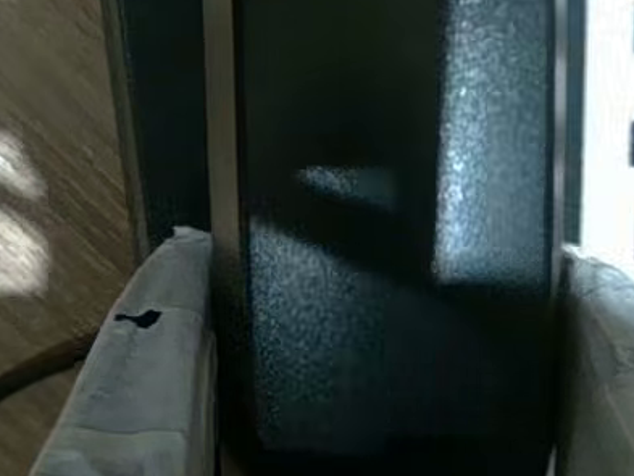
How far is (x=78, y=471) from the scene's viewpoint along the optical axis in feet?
0.323

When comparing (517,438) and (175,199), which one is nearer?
(517,438)

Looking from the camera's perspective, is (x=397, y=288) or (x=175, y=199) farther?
(x=175, y=199)

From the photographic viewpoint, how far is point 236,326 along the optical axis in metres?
0.126

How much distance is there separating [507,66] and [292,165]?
0.088ft

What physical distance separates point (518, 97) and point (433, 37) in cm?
1.2

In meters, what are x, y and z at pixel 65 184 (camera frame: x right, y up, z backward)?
(-0.046, 0.010, -0.193)

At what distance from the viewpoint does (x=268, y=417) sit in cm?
12.5

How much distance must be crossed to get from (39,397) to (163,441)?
0.103 m

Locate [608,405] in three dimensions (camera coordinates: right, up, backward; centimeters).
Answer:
(3.2, -1.8, -11.4)

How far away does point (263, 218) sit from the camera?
0.405ft

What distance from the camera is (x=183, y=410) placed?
0.109m

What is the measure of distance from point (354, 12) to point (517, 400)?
5.0 centimetres

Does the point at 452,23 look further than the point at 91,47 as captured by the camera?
No

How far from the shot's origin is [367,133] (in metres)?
0.123

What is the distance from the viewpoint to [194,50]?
0.539ft

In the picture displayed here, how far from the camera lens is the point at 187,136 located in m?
0.169
